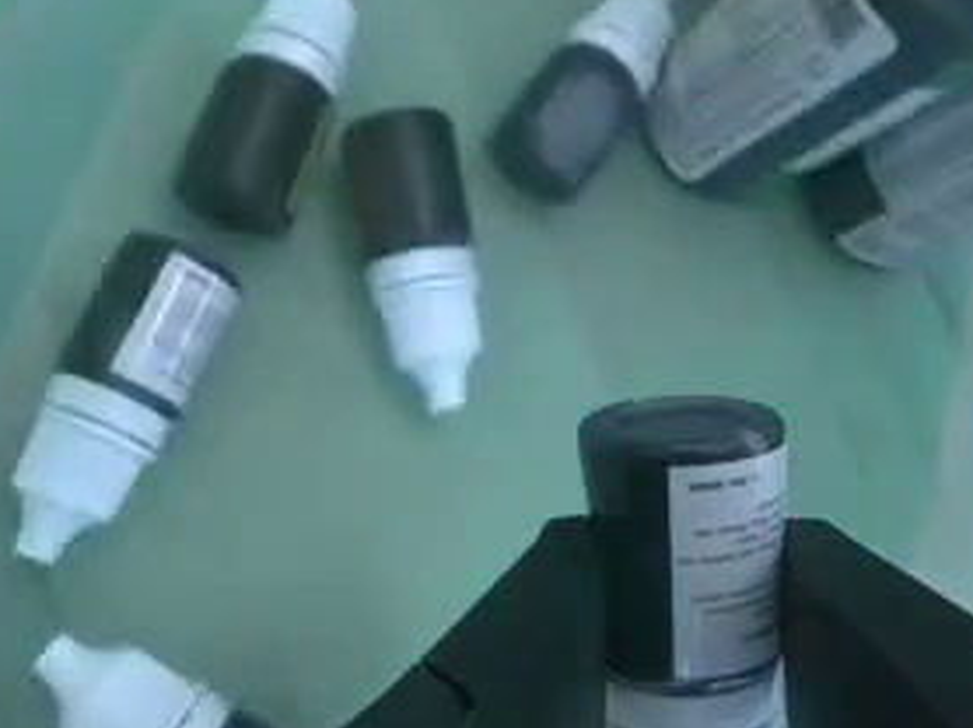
how big is the small dark food coloring bottle seen at x=162, y=306 lengthwise
A. 25.6 centimeters
B. 8.4 centimeters
C. 14.7 centimeters
D. 4.8 centimeters
D
How wide is the white cap seen at x=99, y=432, so I know how far to open the claw?
A. 1.4 centimeters
B. 3.0 centimeters
A
What is the longest dimension of the white cap seen at x=99, y=432?
A. 1.2 centimeters
B. 0.5 centimeters
C. 2.6 centimeters
D. 0.2 centimeters
C
Find the true width of the small dark food coloring bottle seen at x=162, y=306. Give it in cm.
1.7 centimeters
Judging from the image, how far is the small dark food coloring bottle seen at x=162, y=306 from the white cap seen at x=99, y=432?
A. 4.2 centimeters
B. 2.0 centimeters
B
What's the range from the camera to the white cap seen at x=99, y=432?
A. 25.1 centimeters
B. 15.9 centimeters
C. 39.6 centimeters
B
